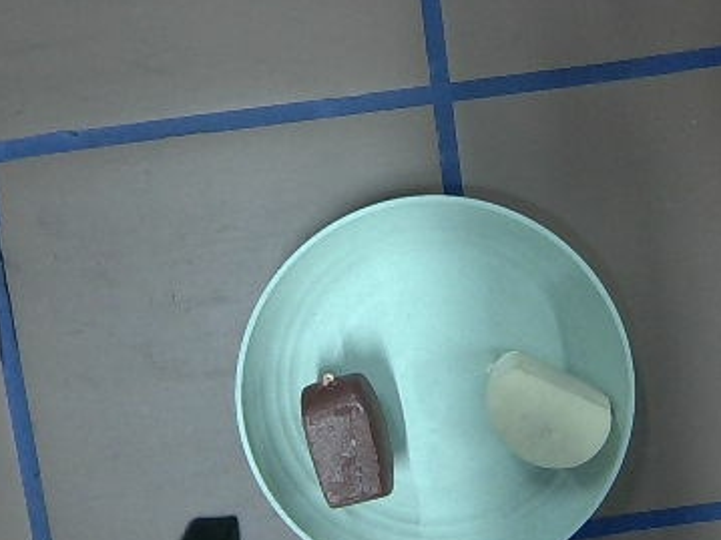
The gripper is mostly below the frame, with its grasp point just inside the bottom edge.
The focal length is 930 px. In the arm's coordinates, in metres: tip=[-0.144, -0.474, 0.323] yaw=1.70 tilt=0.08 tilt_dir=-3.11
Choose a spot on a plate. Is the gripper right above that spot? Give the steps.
Plate: at (420, 280)
Spot straight below the gripper: (472, 297)
Error right in the image: about -0.026 m
Error up in the image: about 0.009 m
Image right, in the arm's axes = (cos(yaw), sin(yaw)) = (cos(1.70), sin(1.70)) = (-0.129, 0.992)
Image up, in the arm's axes = (-sin(yaw), cos(yaw)) = (-0.992, -0.129)
Move = error right * image right + error up * image up = -0.026 * (-0.129, 0.992) + 0.009 * (-0.992, -0.129) = (-0.006, -0.027) m
Target = tip + move = (-0.144, -0.474) + (-0.006, -0.027) = (-0.150, -0.501) m
Distance to move = sqrt((-0.006)^2 + (-0.027)^2) = 0.028 m
Lined up (within 0.02 m)? 0.028 >= 0.02, so no
